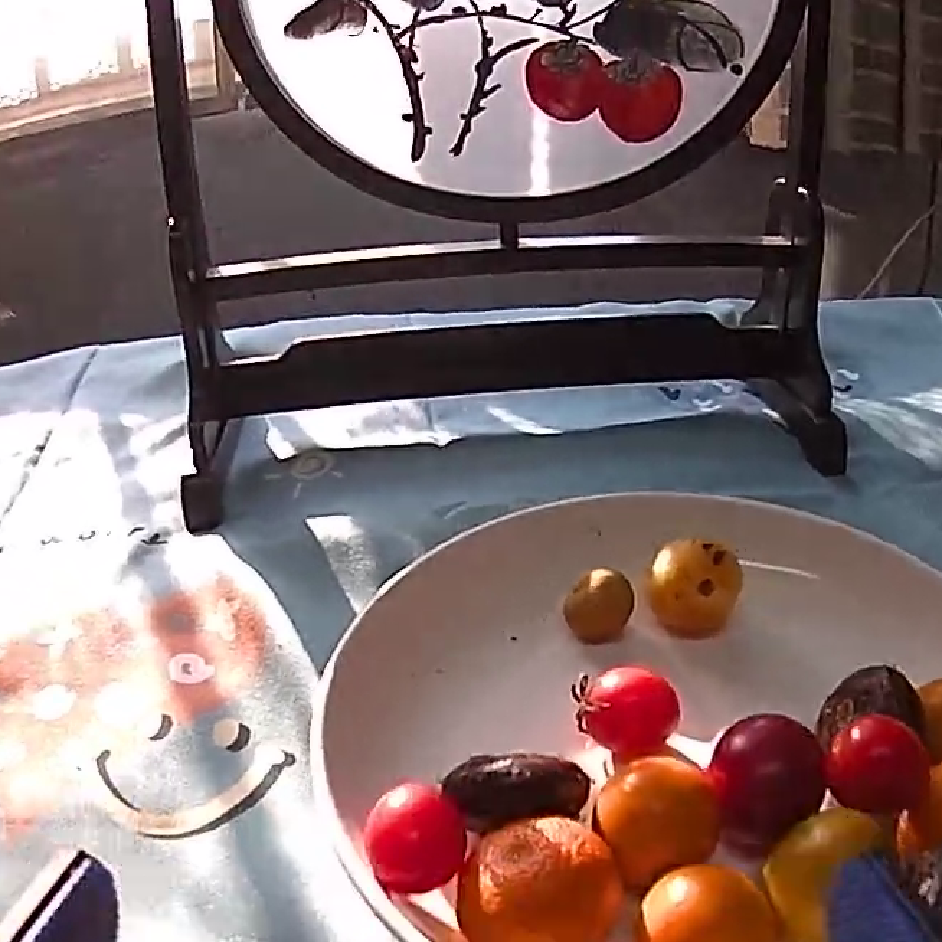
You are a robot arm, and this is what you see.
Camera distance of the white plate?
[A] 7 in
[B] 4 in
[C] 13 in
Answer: C
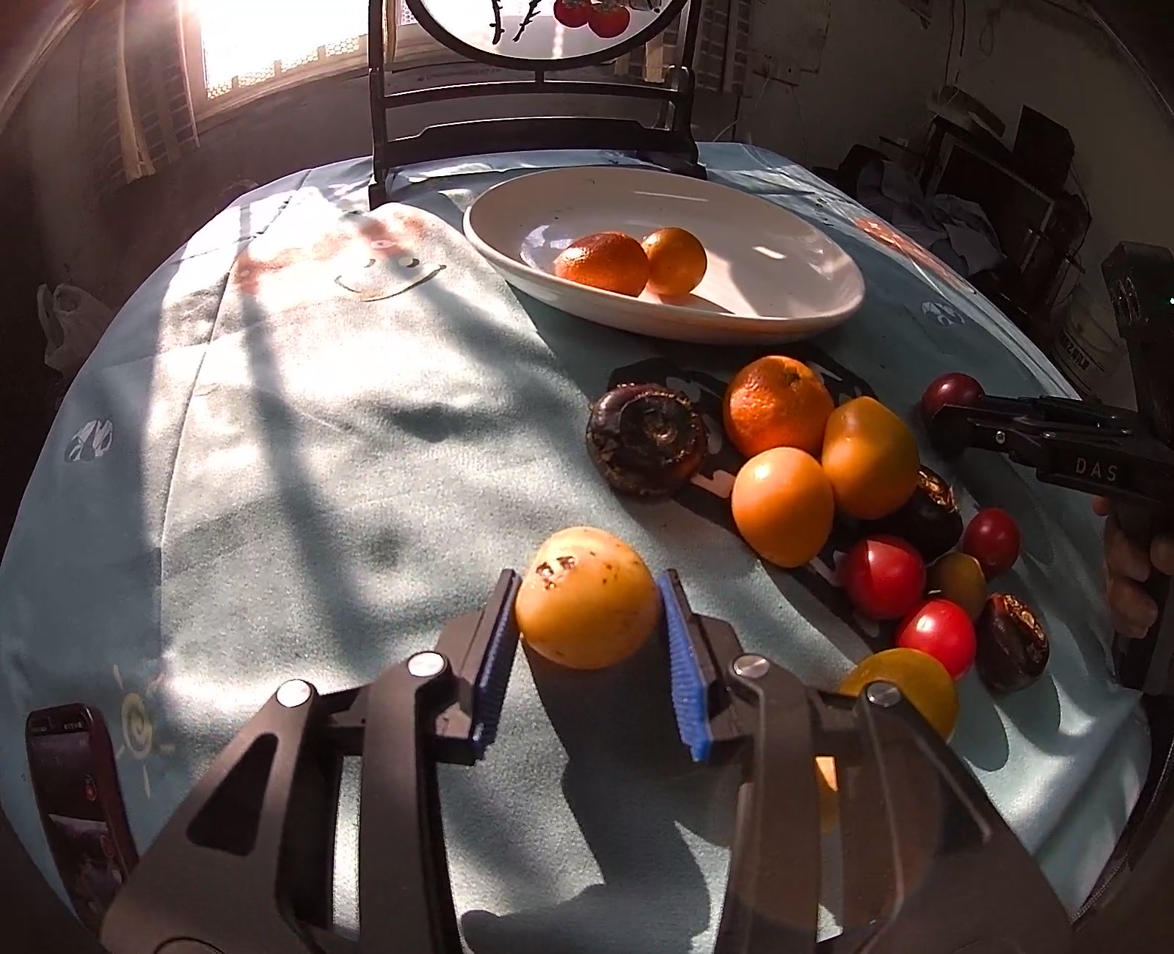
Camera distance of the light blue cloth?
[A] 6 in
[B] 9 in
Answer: A
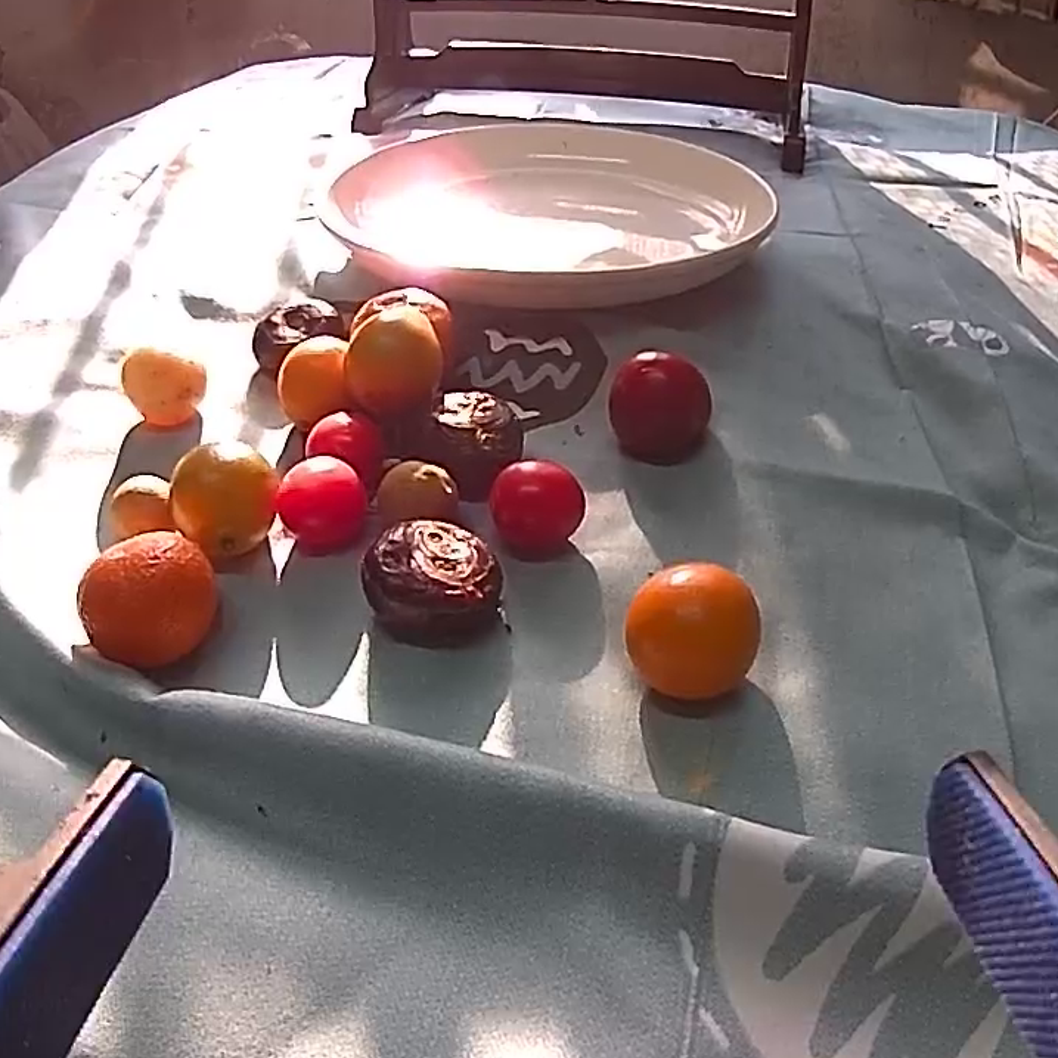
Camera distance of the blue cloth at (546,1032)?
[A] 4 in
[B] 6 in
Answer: B
